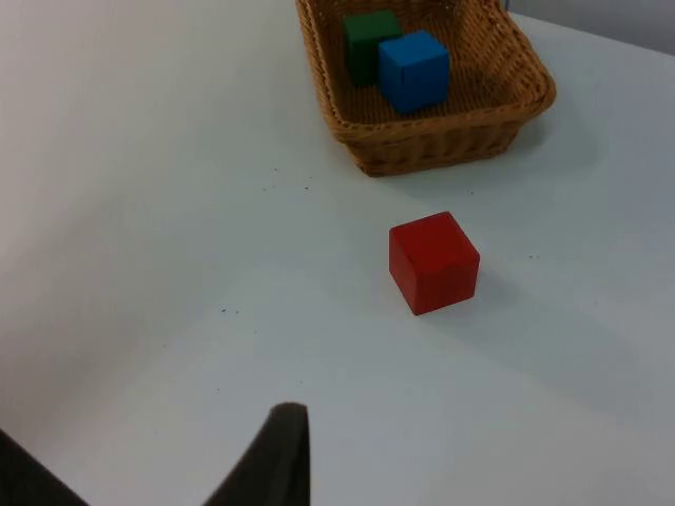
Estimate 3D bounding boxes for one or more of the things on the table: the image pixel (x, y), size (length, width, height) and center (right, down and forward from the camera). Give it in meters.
1. red cube: [434, 265], [0.051, 0.049, 0.051], [0.068, 0.011, 0.473] m

